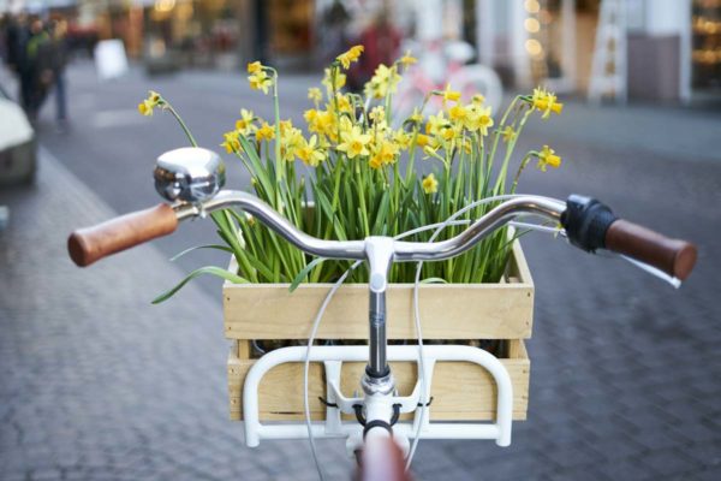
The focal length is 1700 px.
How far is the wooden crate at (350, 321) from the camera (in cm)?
211.9
